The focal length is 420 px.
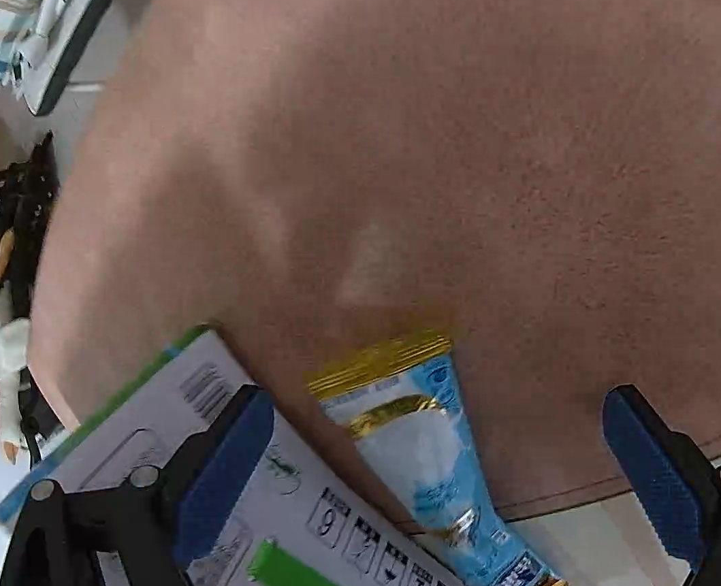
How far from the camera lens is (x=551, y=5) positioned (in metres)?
0.054

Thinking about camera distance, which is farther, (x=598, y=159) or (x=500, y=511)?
(x=500, y=511)

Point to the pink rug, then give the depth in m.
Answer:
(500, 111), 0.067 m

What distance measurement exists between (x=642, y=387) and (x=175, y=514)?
10.5 centimetres

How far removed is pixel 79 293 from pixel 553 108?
20.2 centimetres

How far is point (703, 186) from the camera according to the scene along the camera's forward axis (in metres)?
0.056

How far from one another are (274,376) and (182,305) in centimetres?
3.8

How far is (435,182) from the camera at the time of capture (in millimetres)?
78

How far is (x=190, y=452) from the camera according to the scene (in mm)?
87

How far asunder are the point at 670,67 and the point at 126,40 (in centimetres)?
13.8

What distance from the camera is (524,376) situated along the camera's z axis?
89mm

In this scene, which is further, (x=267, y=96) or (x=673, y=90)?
(x=267, y=96)

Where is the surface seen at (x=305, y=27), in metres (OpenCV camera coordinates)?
(-0.014, -0.054, 0.074)

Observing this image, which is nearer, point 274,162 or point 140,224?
point 274,162

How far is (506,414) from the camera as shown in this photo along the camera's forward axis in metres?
0.096

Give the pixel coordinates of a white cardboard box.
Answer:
(297, 540)

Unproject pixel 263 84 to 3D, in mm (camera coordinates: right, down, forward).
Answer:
(-23, -45, 83)

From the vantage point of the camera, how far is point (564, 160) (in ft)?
0.216

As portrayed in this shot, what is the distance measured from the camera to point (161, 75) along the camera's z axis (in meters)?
0.094
